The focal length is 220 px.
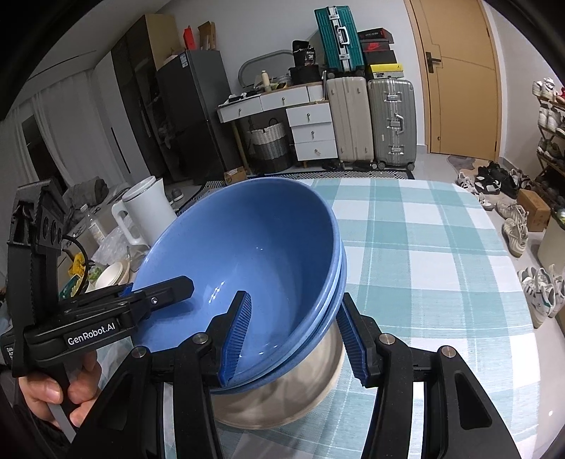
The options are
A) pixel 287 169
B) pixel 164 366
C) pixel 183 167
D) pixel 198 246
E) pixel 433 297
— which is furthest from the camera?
pixel 183 167

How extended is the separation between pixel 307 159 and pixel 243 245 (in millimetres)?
1930

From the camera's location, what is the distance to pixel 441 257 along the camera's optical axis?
1.022 ft

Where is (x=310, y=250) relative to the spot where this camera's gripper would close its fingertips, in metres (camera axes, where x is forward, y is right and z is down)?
(0.035, 0.012, -0.030)

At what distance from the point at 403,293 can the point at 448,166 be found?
2.098 m

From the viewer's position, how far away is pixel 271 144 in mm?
1950

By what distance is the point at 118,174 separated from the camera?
2.546 m

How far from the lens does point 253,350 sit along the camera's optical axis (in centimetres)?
14.3

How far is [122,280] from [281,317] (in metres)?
0.672

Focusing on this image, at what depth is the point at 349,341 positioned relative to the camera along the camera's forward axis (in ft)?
0.294

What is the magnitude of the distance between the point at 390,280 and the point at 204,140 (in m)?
2.352

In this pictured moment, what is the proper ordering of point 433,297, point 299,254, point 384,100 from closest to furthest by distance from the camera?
point 299,254, point 433,297, point 384,100

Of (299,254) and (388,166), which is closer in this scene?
(299,254)

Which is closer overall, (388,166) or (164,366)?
(164,366)

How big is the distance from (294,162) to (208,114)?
41.95 inches

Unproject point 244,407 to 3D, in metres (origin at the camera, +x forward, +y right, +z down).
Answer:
(0.185, -0.055, 0.185)

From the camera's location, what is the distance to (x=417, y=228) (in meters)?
0.378

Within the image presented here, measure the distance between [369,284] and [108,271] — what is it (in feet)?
2.730

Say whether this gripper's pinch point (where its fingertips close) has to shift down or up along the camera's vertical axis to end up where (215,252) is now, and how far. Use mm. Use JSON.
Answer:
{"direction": "up", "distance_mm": 26}

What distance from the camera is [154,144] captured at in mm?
2285

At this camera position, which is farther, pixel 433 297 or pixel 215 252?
pixel 433 297

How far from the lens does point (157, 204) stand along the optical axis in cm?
63.4

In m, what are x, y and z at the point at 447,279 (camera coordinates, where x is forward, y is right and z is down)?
(0.276, 0.244, 0.058)

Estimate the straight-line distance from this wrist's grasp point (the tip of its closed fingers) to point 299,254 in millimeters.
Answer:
55

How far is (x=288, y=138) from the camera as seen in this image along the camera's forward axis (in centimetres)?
203.6

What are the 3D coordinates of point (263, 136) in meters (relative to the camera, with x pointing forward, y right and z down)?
(1.887, -0.288, -1.015)

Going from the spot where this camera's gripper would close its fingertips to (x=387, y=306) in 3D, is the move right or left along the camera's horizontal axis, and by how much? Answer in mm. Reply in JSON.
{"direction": "right", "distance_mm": 131}
